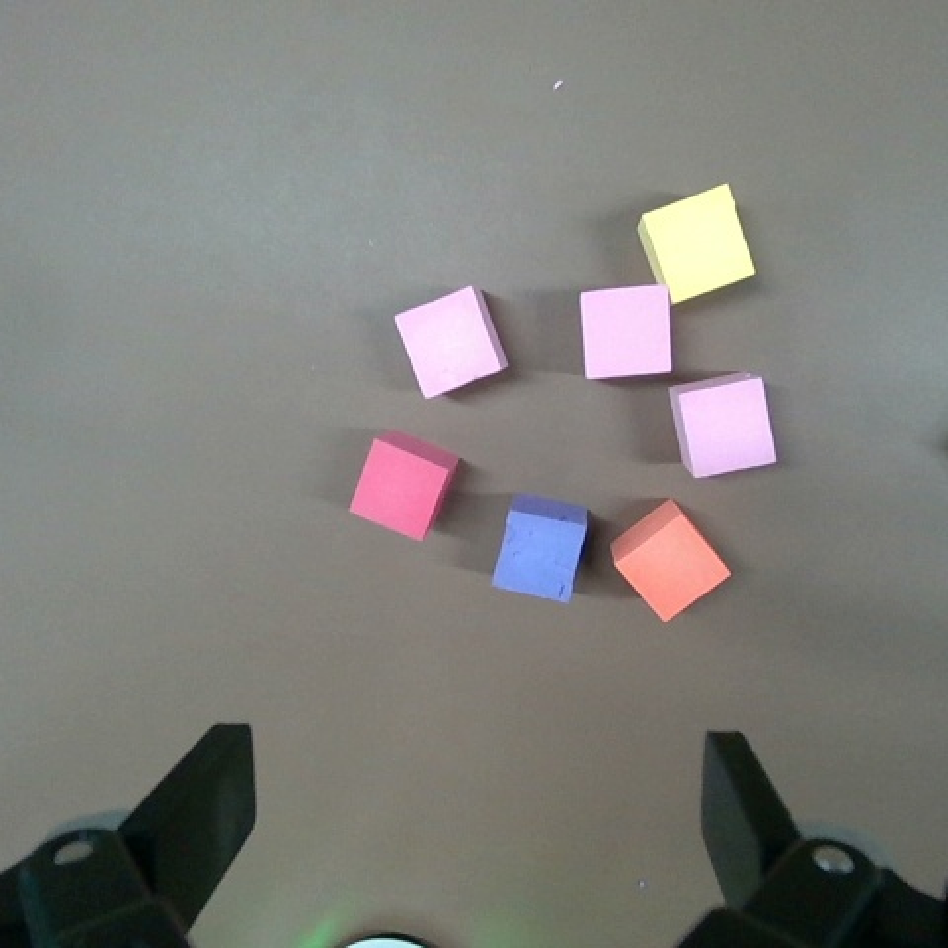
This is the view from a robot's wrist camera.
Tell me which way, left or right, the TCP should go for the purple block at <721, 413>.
right
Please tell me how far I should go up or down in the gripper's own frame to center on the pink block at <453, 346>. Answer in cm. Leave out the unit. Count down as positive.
-12.5
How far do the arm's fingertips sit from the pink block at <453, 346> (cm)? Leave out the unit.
41.2
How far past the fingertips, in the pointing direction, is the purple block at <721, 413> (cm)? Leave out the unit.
38.4
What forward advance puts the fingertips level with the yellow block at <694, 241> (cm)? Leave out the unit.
37.3
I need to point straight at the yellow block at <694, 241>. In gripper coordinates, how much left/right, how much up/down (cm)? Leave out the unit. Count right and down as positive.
12.3, -19.4
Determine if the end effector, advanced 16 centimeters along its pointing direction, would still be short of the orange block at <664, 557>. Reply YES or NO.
YES.
